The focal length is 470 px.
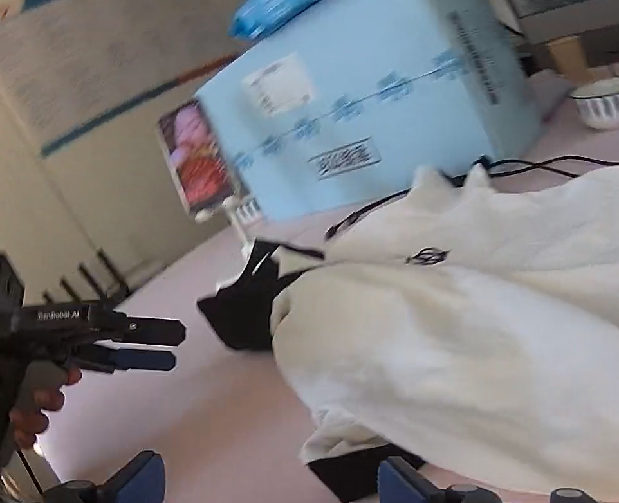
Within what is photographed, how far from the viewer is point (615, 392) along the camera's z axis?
18.5cm

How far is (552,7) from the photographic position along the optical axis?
75.31 inches

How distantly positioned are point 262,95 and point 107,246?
1389mm

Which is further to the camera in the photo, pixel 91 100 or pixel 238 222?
pixel 91 100

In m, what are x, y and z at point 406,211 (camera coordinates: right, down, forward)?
(0.105, -0.045, 0.517)

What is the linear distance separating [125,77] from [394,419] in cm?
212.3

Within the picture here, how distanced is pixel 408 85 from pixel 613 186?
264 mm

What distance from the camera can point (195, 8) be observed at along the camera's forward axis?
2.232 metres

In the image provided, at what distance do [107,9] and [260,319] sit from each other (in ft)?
7.059

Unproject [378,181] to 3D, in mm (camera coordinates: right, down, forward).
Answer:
(95, -99, 662)

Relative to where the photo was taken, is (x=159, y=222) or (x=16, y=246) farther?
(x=159, y=222)

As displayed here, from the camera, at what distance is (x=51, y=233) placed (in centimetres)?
171.3

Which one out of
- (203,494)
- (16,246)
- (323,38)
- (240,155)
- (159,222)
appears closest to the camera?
(203,494)

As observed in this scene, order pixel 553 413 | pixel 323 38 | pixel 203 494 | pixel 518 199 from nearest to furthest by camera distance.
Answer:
pixel 553 413
pixel 203 494
pixel 518 199
pixel 323 38

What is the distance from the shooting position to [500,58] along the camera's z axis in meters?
0.546

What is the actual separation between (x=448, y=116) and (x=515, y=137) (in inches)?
3.63

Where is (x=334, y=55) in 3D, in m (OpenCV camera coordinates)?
(0.035, -0.251, 0.579)

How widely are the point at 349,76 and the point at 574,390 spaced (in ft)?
1.600

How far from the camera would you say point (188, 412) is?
1.230 feet

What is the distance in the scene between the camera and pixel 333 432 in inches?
9.82

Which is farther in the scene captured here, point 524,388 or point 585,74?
point 585,74

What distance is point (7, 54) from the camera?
64.51 inches

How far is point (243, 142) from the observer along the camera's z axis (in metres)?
0.804
